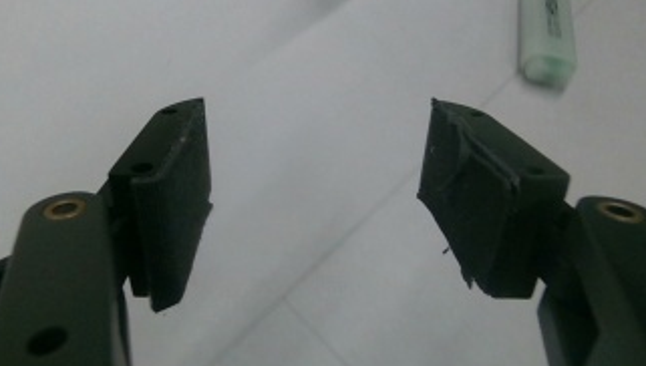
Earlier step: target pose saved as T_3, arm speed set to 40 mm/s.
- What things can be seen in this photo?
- Two black gripper fingers, a white surface with faint lines, and part of a pale green object that looks like a highlighter.
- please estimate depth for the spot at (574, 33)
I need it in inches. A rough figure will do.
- 10 inches.
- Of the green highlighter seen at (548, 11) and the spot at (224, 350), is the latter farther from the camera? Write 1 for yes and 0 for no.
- 0
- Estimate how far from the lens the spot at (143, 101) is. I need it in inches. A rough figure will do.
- 8 inches.
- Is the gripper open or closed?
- The gripper is open, with a wide gap between its fingers.
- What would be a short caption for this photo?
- Black gripper above a white surface
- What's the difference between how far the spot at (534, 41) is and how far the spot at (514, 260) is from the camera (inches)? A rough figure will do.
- 6 inches.
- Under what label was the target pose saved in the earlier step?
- T_3
